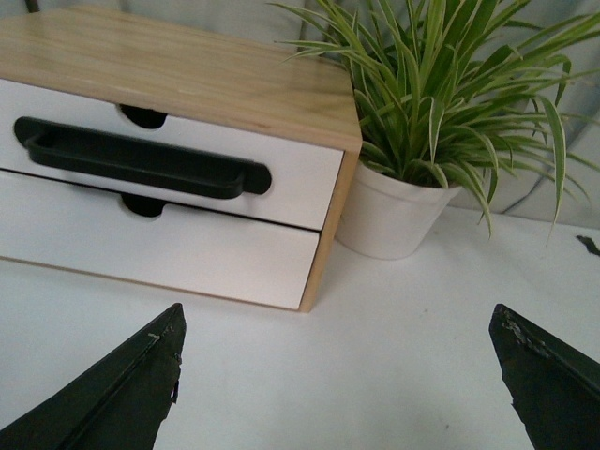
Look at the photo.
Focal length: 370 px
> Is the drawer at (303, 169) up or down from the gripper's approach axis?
Down
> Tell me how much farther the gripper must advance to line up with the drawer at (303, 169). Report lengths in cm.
Around 21.9 centimetres
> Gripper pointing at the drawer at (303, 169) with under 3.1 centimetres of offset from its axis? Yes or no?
No
